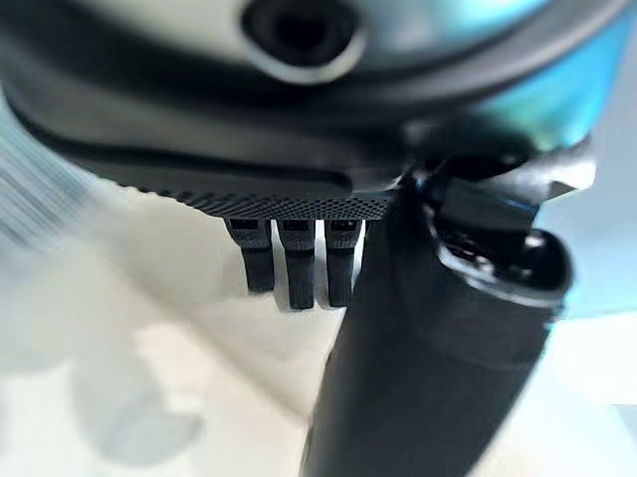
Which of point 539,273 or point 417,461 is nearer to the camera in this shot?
point 539,273

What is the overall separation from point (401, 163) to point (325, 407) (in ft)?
0.260

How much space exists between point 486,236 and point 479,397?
0.130ft

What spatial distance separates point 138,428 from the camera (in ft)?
0.460

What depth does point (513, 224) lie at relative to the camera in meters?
0.066

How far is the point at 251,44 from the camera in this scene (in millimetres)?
43

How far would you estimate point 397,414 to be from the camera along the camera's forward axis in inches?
3.41

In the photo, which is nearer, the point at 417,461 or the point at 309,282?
the point at 417,461

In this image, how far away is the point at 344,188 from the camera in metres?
0.064

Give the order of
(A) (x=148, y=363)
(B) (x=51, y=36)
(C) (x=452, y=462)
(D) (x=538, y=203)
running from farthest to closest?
(A) (x=148, y=363), (C) (x=452, y=462), (D) (x=538, y=203), (B) (x=51, y=36)

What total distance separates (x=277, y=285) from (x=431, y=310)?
100 millimetres

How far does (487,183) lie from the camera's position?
63mm

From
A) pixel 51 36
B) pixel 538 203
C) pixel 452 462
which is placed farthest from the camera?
pixel 452 462

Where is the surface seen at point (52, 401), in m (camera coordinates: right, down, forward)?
(-0.123, 0.067, 0.130)

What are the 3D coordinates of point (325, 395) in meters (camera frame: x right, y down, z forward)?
(-0.002, 0.047, 0.098)

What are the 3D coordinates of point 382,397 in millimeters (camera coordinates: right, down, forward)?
(14, 42, 85)

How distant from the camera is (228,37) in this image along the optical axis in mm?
42

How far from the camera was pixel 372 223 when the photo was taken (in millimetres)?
83

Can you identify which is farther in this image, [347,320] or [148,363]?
[148,363]

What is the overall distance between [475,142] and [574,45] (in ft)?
0.061

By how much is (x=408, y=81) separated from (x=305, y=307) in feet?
0.405

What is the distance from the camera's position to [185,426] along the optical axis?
0.480 feet
